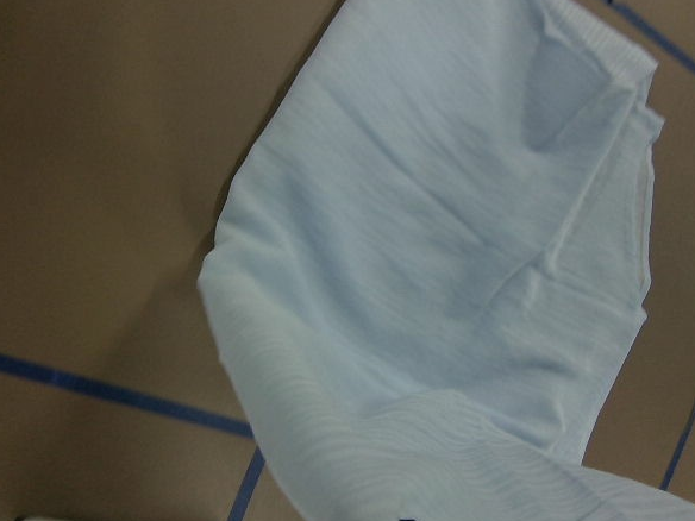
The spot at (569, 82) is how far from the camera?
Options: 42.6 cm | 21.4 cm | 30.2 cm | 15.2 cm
42.6 cm

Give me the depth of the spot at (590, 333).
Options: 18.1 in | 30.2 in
18.1 in

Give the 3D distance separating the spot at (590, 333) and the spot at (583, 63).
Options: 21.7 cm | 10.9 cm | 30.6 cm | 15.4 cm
21.7 cm

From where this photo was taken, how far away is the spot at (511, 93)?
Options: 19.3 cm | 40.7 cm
40.7 cm

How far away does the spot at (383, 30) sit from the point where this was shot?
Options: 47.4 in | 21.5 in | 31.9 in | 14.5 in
14.5 in

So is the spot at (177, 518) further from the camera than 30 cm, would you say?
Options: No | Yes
Yes

